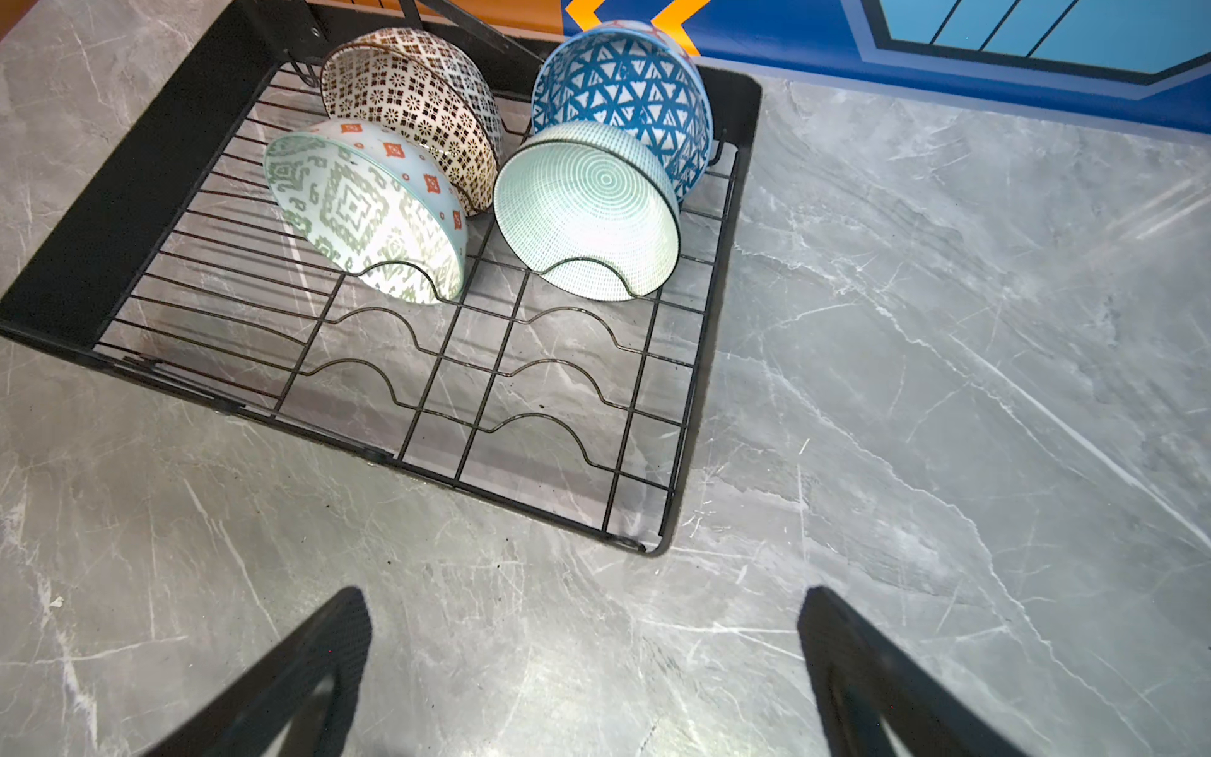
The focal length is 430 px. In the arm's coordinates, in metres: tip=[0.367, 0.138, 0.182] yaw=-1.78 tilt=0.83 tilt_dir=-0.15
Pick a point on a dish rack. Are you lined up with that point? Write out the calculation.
Dish rack: pixel (523, 392)
Where the gripper would land if lowered straight down: (605, 562)
Error right in the image ~ -0.053 m
Error up in the image ~ 0.099 m
Image right, in the arm's axes = (cos(yaw), sin(yaw)) = (cos(-1.78), sin(-1.78)) = (-0.208, -0.978)
Image up, in the arm's axes = (-sin(yaw), cos(yaw)) = (0.978, -0.208)
Move = error right * image right + error up * image up = -0.053 * (-0.208, -0.978) + 0.099 * (0.978, -0.208) = (0.108, 0.031) m
New position = tip + move = (0.367, 0.138) + (0.108, 0.031) = (0.475, 0.169) m
Distance to move = sqrt(0.108**2 + 0.031**2) = 0.112 m
Lined up (within 0.02 m)? 0.112 >= 0.02, so no
